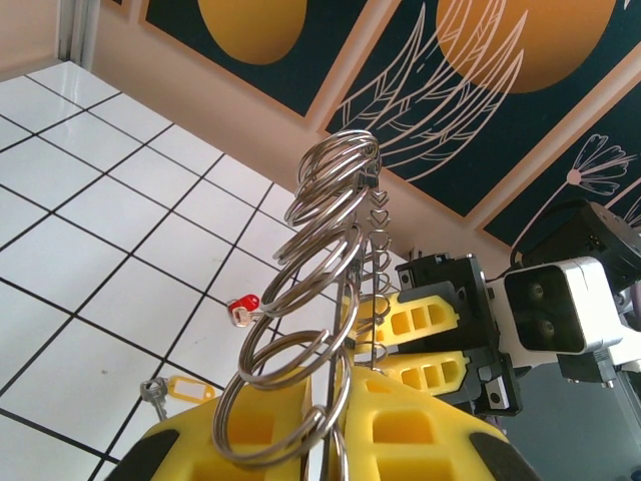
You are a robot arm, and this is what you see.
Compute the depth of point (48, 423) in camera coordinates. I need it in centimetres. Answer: 33 cm
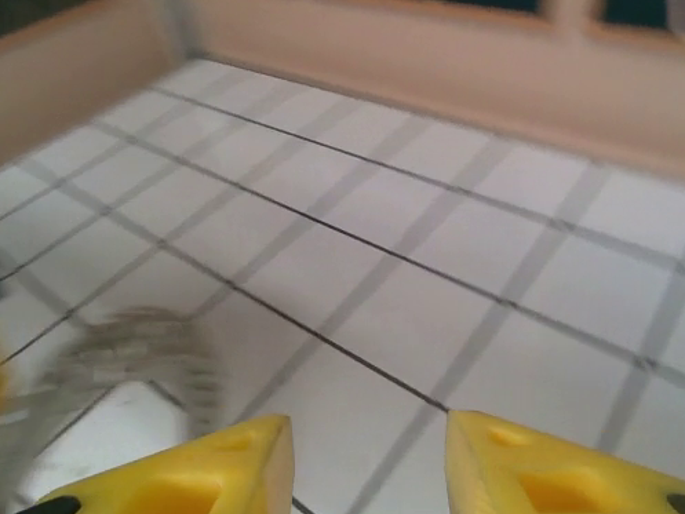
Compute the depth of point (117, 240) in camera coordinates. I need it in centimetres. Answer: 53 cm
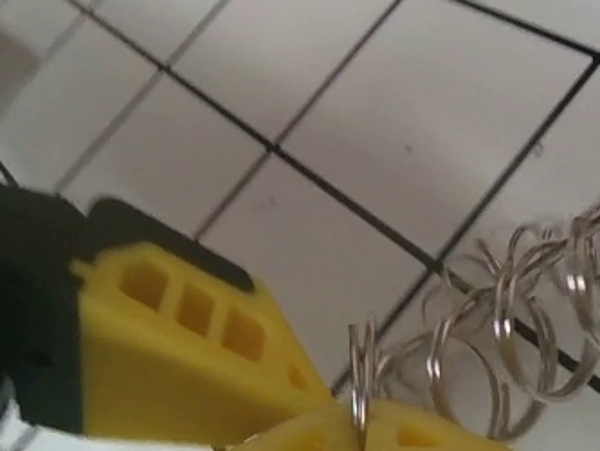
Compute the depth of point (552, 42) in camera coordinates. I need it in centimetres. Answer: 27 cm
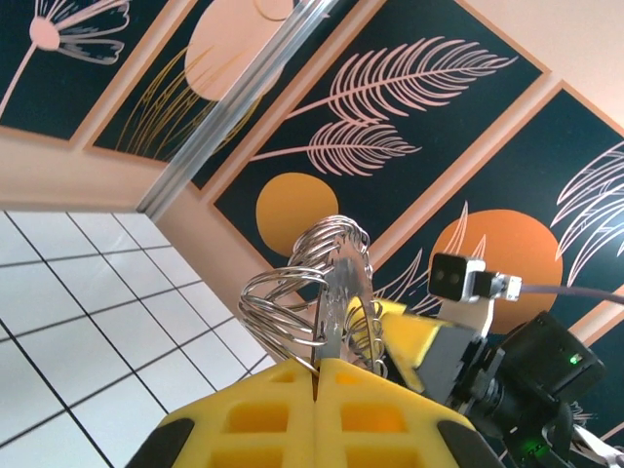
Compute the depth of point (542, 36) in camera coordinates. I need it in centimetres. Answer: 66 cm
